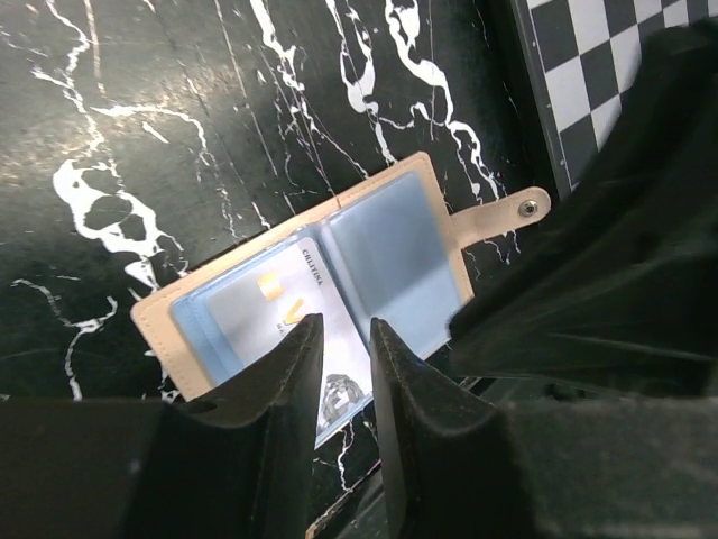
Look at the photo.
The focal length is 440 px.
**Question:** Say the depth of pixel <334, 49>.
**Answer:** 20.6cm

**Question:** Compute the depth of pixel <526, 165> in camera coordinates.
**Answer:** 28.5cm

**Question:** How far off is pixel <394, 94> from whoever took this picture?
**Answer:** 22.6cm

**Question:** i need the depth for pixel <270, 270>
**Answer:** 19.3cm

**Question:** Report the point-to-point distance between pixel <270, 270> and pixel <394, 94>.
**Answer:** 11.2cm

